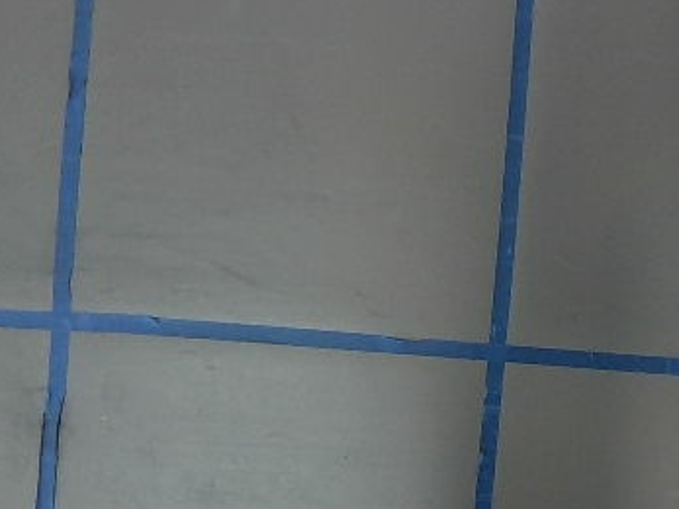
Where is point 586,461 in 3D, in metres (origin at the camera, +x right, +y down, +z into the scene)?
(0.138, 0.116, 0.495)

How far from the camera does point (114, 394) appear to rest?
0.51 metres

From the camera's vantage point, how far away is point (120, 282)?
0.51 m

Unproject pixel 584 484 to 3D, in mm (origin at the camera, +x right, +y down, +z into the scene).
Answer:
(137, 130, 496)

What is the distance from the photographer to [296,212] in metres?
0.51

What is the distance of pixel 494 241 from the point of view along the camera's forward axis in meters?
0.50

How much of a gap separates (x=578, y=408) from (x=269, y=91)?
0.808 ft

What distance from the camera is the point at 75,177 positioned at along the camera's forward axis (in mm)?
515

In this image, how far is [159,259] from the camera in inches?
20.17

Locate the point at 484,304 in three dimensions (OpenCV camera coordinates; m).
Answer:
(0.081, 0.028, 0.500)

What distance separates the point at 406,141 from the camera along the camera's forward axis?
1.649 ft

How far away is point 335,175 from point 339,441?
0.485 ft

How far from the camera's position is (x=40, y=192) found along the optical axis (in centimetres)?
51.7

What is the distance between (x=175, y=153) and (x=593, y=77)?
0.24m

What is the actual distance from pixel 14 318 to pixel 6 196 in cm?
6.6

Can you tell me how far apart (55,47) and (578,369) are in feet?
1.10

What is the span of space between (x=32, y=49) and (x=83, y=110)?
1.67 inches

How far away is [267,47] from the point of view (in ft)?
1.67
